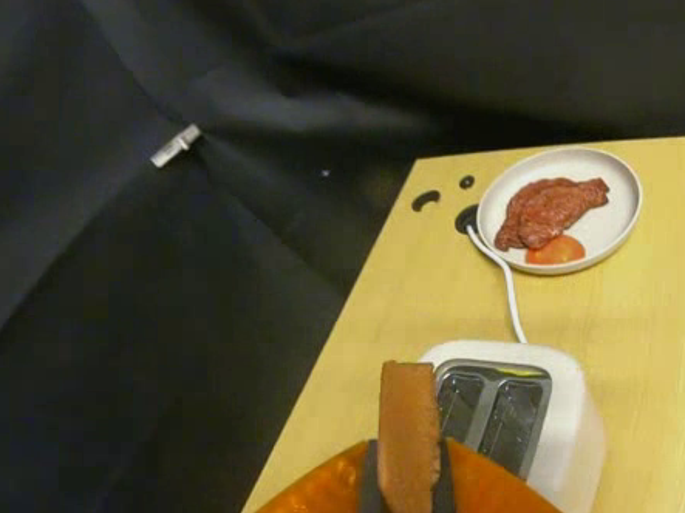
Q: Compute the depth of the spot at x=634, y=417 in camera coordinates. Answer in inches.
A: 14.7
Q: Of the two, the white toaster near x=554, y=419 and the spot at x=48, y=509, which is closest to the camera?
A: white toaster near x=554, y=419
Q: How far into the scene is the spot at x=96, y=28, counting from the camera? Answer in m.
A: 0.730
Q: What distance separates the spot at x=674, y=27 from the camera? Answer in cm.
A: 45.0
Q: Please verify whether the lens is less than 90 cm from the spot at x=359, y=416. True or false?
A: true
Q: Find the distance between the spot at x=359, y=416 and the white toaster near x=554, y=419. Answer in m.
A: 0.317
